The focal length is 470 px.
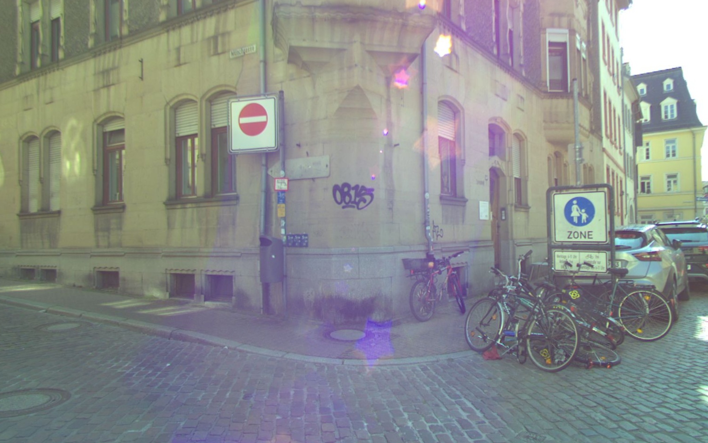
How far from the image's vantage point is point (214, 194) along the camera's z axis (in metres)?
8.70

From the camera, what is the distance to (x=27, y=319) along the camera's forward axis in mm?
7331

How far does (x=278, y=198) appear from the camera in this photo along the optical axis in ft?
24.2

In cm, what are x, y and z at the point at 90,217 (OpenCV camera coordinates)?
(-580, -9, 1028)

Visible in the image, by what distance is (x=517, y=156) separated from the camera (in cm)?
1277

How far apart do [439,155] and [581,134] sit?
841 centimetres

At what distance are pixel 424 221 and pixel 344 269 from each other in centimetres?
201

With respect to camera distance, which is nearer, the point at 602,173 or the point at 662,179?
the point at 602,173

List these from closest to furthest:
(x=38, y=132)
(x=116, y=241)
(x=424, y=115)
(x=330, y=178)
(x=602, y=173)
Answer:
(x=330, y=178)
(x=424, y=115)
(x=116, y=241)
(x=38, y=132)
(x=602, y=173)

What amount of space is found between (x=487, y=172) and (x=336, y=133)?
189 inches

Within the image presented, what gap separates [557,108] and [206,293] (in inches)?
454

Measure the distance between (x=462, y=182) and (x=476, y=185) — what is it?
2.03 feet

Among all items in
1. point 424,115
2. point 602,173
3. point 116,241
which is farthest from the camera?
point 602,173

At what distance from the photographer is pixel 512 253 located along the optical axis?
38.7 feet

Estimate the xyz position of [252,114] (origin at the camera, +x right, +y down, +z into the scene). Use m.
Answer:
(-1.66, -1.70, 7.60)

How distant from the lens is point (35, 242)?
37.8 feet

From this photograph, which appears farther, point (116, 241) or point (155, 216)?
point (116, 241)

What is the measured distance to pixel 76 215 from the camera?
419 inches

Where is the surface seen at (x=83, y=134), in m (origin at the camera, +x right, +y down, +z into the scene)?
(-6.07, -1.90, 10.48)

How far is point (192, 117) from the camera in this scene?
8990 mm

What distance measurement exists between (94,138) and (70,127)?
921 millimetres

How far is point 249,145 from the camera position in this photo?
7549 mm

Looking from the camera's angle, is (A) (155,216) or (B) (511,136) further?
(B) (511,136)
